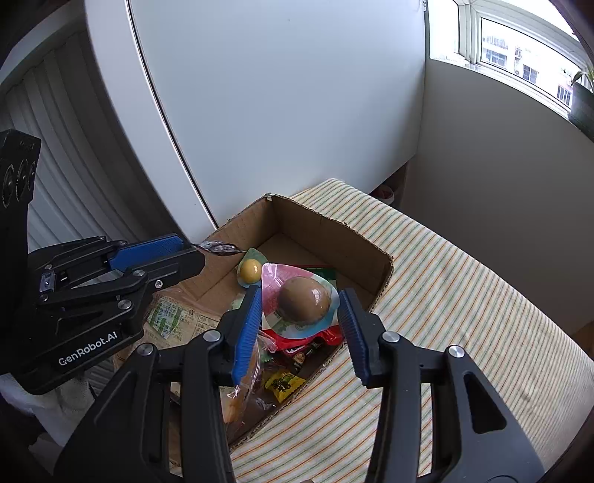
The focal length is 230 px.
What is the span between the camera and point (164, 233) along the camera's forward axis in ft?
1.163

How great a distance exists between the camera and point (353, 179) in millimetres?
449

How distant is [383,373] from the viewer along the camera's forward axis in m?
0.062

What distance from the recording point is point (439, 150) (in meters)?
0.545

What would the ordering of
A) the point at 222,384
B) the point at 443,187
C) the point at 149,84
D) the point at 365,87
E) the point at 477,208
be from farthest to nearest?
the point at 443,187, the point at 477,208, the point at 365,87, the point at 149,84, the point at 222,384

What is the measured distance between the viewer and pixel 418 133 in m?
0.560

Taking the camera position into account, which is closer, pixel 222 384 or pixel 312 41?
pixel 222 384

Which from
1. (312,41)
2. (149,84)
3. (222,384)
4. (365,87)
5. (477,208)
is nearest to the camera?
(222,384)

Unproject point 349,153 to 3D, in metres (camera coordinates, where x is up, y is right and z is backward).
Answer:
(0.149, 0.093, -0.393)

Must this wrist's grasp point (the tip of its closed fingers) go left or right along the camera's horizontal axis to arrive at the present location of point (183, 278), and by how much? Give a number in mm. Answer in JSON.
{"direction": "left", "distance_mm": 74}

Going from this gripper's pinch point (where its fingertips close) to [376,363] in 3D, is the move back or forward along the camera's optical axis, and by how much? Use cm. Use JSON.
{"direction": "back", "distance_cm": 6.4}

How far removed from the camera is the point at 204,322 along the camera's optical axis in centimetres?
15.7

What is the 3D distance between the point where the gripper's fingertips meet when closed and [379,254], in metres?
0.094

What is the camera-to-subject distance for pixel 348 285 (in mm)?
235

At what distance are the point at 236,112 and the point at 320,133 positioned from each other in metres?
0.145

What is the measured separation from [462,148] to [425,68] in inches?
9.54

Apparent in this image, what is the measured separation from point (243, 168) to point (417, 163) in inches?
23.45

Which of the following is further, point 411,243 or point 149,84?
point 411,243

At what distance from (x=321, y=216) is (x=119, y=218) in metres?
0.316

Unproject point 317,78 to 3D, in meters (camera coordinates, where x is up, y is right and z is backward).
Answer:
(0.212, 0.025, -0.258)

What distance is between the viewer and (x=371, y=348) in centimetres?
7.1

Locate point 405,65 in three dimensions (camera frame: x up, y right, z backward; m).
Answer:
(0.373, 0.236, -0.360)

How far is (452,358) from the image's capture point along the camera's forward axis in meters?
0.058

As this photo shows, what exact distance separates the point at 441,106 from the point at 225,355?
684 mm

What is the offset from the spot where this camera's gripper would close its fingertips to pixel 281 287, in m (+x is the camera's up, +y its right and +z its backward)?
(0.009, -0.010, 0.012)

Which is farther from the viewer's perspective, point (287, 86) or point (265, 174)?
point (265, 174)

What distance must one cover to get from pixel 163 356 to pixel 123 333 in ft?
0.079
